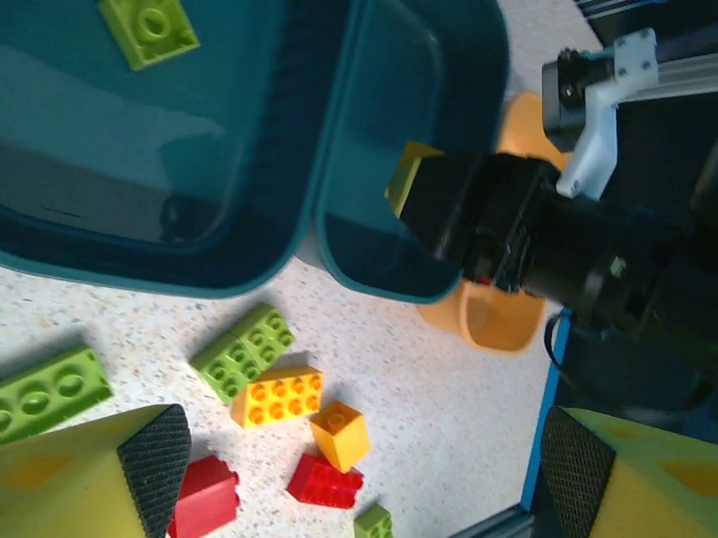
Input: What's the z-distance of the green lego @ <149, 28> from the camera?
Output: I'd say 8.5 inches.
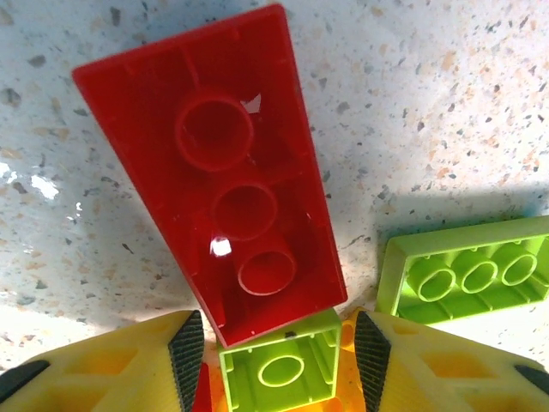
Input: What's the z-distance of the spot at <171, 285> from the camera?
Output: I'd say 3.7 inches.
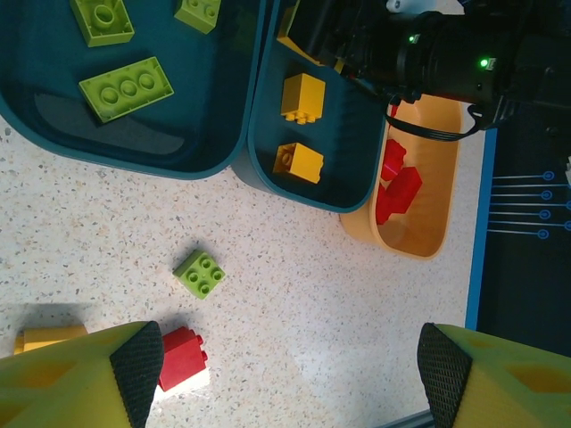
Input: What's the z-distance of the red brick @ <181, 358> from the camera?
Output: I'd say 11.3 inches.
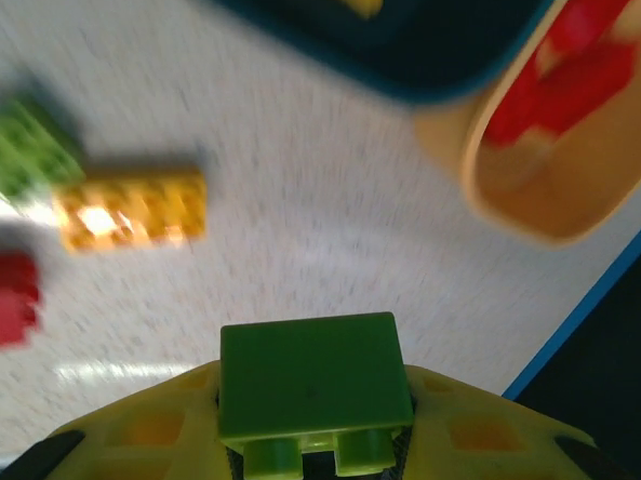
Input: What's the z-distance of the spot at <304, 341> from the camera?
Output: I'd say 3.1 inches.
